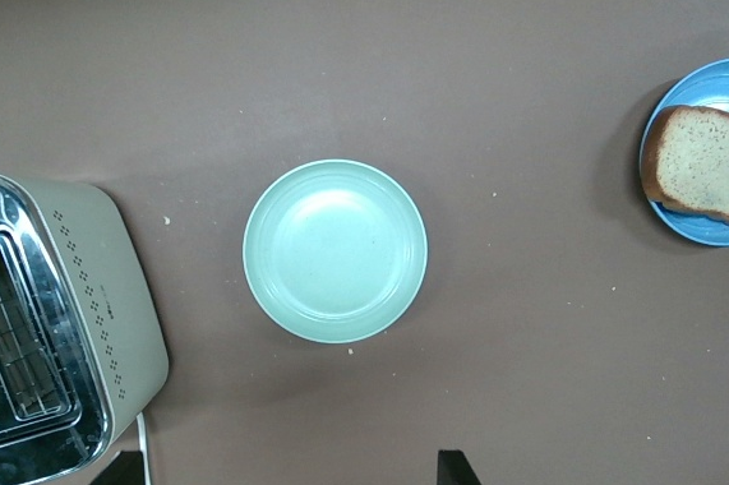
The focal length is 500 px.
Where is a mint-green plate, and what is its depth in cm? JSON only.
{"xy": [333, 252], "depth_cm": 55.1}
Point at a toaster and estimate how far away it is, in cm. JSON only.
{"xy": [105, 306], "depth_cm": 43.0}
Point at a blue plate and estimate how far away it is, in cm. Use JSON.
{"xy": [700, 87], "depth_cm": 53.0}
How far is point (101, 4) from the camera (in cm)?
52.0
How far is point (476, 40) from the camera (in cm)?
53.2
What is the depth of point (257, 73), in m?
0.532
